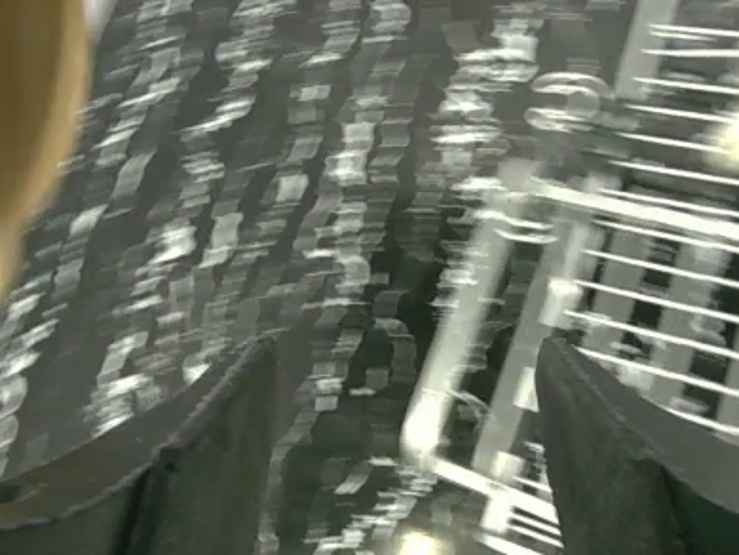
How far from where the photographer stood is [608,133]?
22.93 inches

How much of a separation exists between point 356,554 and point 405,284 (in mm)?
213

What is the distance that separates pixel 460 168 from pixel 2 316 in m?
0.502

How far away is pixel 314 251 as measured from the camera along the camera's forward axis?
0.664 meters

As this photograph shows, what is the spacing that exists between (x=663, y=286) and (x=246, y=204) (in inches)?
15.15

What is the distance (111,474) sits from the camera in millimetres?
84

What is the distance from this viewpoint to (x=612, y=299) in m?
0.544

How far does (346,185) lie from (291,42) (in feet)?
0.616

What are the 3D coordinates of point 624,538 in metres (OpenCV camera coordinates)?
(0.031, 0.032, 0.089)

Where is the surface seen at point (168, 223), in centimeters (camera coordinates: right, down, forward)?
(-19.7, -5.4, 74.3)

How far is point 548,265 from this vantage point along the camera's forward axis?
1.872ft

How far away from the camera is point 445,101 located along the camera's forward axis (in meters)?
0.660

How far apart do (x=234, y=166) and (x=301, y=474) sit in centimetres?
30.7

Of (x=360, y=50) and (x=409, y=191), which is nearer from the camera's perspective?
(x=409, y=191)

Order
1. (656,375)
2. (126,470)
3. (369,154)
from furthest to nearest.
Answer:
1. (369,154)
2. (656,375)
3. (126,470)

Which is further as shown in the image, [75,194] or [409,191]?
[75,194]

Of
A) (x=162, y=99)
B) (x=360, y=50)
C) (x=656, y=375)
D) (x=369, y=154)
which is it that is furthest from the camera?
(x=162, y=99)

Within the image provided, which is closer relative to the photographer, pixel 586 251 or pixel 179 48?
pixel 586 251

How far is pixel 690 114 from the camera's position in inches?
22.22

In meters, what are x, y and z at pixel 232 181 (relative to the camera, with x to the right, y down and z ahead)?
(-0.132, -0.093, 0.728)

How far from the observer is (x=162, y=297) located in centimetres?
71.5

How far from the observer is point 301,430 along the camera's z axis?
0.612 metres

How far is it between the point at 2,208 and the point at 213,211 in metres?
0.505
